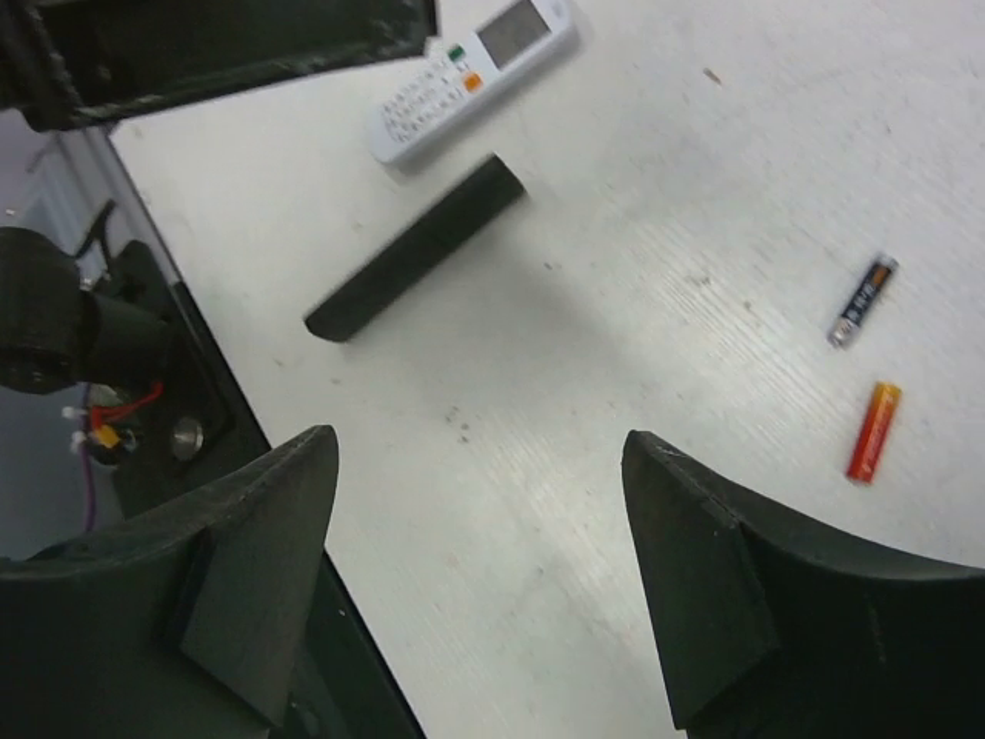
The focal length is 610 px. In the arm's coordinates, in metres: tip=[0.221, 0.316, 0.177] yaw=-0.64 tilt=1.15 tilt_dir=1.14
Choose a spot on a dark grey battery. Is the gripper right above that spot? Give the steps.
Dark grey battery: pixel (878, 277)
Going straight down, the gripper lands at: (629, 479)
Offset right in the image ~ 0.117 m
Offset up in the image ~ 0.084 m
Image right, in the arm's axes = (cos(yaw), sin(yaw)) = (cos(-0.64), sin(-0.64)) = (0.802, -0.597)
Image up, in the arm's axes = (-sin(yaw), cos(yaw)) = (0.597, 0.802)
Move = offset right * image right + offset up * image up = 0.117 * (0.802, -0.597) + 0.084 * (0.597, 0.802) = (0.144, -0.002) m
Target = tip + move = (0.221, 0.316) + (0.144, -0.002) = (0.365, 0.314) m
Length of the move = sqrt(0.144**2 + (-0.002)**2) = 0.144 m
Lined up (within 0.02 m)? 0.144 >= 0.02, so no
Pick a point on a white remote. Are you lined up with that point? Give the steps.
White remote: pixel (464, 77)
Going straight down, the gripper lands at: (629, 479)
Offset right in the image ~ -0.079 m
Offset up in the image ~ 0.237 m
Image right, in the arm's axes = (cos(yaw), sin(yaw)) = (cos(-0.64), sin(-0.64)) = (0.802, -0.597)
Image up, in the arm's axes = (-sin(yaw), cos(yaw)) = (0.597, 0.802)
Move = offset right * image right + offset up * image up = -0.079 * (0.802, -0.597) + 0.237 * (0.597, 0.802) = (0.078, 0.237) m
Target = tip + move = (0.221, 0.316) + (0.078, 0.237) = (0.299, 0.553) m
Length of the move = sqrt(0.078**2 + 0.237**2) = 0.250 m
Lined up (within 0.02 m)? 0.250 >= 0.02, so no
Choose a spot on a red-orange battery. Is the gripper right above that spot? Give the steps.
Red-orange battery: pixel (887, 396)
Going straight down, the gripper lands at: (629, 479)
Offset right in the image ~ 0.113 m
Offset up in the image ~ 0.032 m
Image right, in the arm's axes = (cos(yaw), sin(yaw)) = (cos(-0.64), sin(-0.64)) = (0.802, -0.597)
Image up, in the arm's axes = (-sin(yaw), cos(yaw)) = (0.597, 0.802)
Move = offset right * image right + offset up * image up = 0.113 * (0.802, -0.597) + 0.032 * (0.597, 0.802) = (0.110, -0.042) m
Target = tip + move = (0.221, 0.316) + (0.110, -0.042) = (0.331, 0.274) m
Length of the move = sqrt(0.110**2 + (-0.042)**2) = 0.118 m
Lined up (within 0.02 m)? 0.118 >= 0.02, so no
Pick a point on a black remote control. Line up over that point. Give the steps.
Black remote control: pixel (490, 188)
Going straight down, the gripper lands at: (629, 479)
Offset right in the image ~ -0.066 m
Offset up in the image ~ 0.164 m
Image right, in the arm's axes = (cos(yaw), sin(yaw)) = (cos(-0.64), sin(-0.64)) = (0.802, -0.597)
Image up, in the arm's axes = (-sin(yaw), cos(yaw)) = (0.597, 0.802)
Move = offset right * image right + offset up * image up = -0.066 * (0.802, -0.597) + 0.164 * (0.597, 0.802) = (0.045, 0.171) m
Target = tip + move = (0.221, 0.316) + (0.045, 0.171) = (0.266, 0.487) m
Length of the move = sqrt(0.045**2 + 0.171**2) = 0.177 m
Lined up before the move (within 0.02 m)? 0.177 >= 0.02, so no
